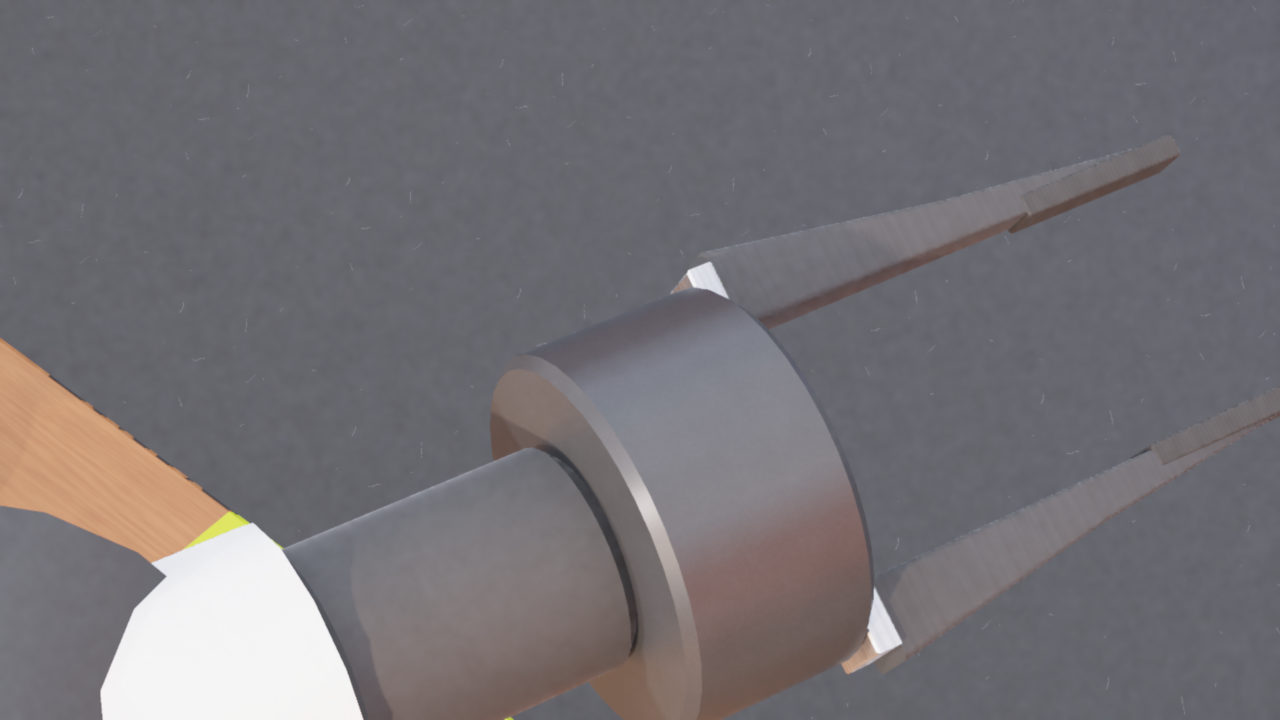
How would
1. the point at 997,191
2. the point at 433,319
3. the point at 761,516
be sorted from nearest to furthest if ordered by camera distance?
the point at 761,516 → the point at 997,191 → the point at 433,319

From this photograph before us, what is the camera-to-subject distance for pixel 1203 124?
199.2 cm

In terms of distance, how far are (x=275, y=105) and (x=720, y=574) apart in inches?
58.68

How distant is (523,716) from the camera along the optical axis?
5.424 ft

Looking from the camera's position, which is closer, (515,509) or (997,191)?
(515,509)

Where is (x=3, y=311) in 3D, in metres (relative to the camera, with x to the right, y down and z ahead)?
(-0.413, -0.031, 1.846)

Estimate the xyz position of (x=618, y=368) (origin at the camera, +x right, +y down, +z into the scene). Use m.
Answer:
(-0.004, 0.002, 0.540)

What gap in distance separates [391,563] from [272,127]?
1.465 metres

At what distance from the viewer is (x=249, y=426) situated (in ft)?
5.870

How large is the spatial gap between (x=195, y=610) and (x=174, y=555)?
0.019 m

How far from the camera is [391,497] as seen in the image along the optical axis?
175.6 centimetres

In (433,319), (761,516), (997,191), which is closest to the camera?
(761,516)

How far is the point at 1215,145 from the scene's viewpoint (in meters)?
1.979

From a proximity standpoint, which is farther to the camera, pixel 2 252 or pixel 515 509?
pixel 2 252

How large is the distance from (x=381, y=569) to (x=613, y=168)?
1431 mm

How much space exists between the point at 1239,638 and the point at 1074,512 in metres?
1.160

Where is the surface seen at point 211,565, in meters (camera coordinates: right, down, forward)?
(-0.078, 0.037, 0.519)

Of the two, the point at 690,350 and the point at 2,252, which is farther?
the point at 2,252

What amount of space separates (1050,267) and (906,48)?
0.226 m

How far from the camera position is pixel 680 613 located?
0.527 metres

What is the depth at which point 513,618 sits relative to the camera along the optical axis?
530 mm

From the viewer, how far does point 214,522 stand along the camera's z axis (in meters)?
0.812

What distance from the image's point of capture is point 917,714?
5.453 ft
